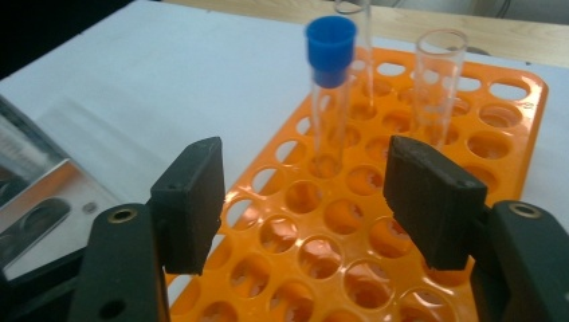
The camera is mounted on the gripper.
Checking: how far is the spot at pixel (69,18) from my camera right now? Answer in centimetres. Around 56.8 cm.
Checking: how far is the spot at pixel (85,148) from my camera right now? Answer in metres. 0.289 m or so.
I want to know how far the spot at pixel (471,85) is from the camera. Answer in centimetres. Approximately 17.8 cm.
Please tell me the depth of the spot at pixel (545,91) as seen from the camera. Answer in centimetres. About 15.8 cm from the camera.
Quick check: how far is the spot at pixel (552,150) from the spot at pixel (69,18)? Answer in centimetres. Approximately 75.8 cm.
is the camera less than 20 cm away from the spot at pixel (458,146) Yes.
